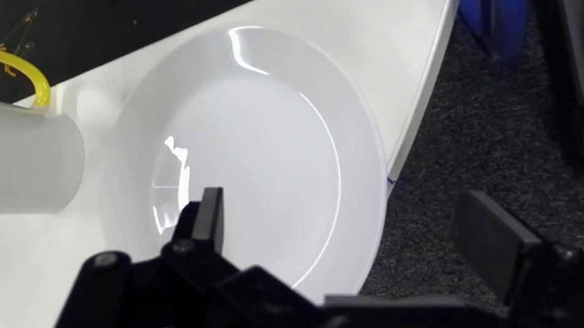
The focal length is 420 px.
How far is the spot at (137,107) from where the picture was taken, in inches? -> Maybe 10.8 inches.
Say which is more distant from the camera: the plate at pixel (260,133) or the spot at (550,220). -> I think the spot at (550,220).
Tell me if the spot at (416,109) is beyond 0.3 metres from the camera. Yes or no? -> no
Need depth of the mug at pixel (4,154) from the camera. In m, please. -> About 0.258 metres from the camera.
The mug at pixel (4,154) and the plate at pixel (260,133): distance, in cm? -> Approximately 16.7 centimetres.
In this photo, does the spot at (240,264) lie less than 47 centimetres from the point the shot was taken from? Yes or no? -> yes
